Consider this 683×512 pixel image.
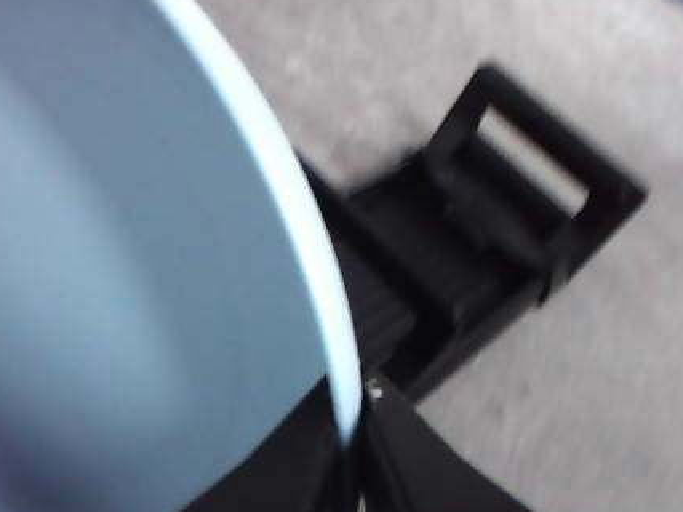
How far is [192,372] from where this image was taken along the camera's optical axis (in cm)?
15.2

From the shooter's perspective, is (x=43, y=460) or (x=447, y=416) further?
(x=447, y=416)

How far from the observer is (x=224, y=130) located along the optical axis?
126 millimetres

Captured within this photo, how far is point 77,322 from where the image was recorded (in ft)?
0.536

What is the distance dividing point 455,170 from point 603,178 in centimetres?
8.5

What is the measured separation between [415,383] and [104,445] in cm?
16.2

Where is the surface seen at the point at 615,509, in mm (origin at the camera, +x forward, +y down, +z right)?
(344, 120, 129)

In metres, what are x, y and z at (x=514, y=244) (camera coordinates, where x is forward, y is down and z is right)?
(0.408, -0.007, 0.097)

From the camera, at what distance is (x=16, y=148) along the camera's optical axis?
155mm

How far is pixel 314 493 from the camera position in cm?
9.1

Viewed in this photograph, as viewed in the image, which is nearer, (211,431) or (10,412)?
(211,431)

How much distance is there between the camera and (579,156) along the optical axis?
39.0 cm

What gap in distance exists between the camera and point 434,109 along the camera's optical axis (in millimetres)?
509

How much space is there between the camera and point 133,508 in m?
0.167

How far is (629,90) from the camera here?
0.638 metres

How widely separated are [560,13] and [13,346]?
0.644 meters

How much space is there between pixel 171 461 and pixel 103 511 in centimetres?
2.7

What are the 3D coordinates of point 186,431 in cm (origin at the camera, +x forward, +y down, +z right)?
(15.6, 3.7, -3.3)

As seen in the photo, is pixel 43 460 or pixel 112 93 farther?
pixel 43 460

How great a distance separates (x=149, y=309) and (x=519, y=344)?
0.277 m

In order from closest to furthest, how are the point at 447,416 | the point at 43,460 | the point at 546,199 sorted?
the point at 43,460, the point at 447,416, the point at 546,199

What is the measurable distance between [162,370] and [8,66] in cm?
7.0

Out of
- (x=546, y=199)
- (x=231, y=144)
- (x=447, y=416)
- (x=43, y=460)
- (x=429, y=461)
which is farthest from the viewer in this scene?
(x=546, y=199)
